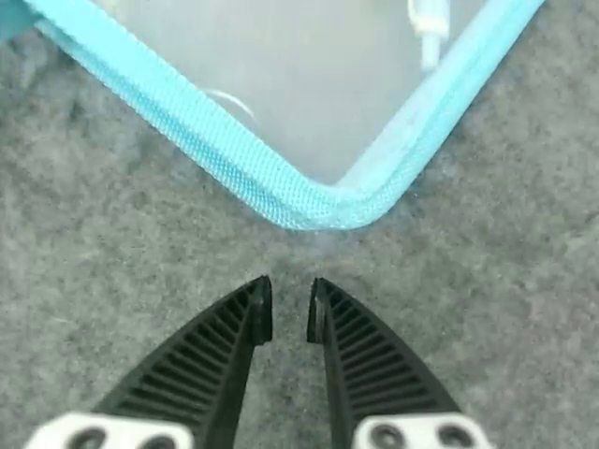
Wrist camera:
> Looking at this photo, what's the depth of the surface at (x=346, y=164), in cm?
about 14.3 centimeters
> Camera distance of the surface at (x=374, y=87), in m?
about 0.146 meters
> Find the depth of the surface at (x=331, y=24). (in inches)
about 5.7 inches
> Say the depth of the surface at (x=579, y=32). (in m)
about 0.159 meters
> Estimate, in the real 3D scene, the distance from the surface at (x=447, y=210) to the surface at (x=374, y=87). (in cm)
about 5.0 centimeters
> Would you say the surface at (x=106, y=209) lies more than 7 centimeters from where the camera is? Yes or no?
yes
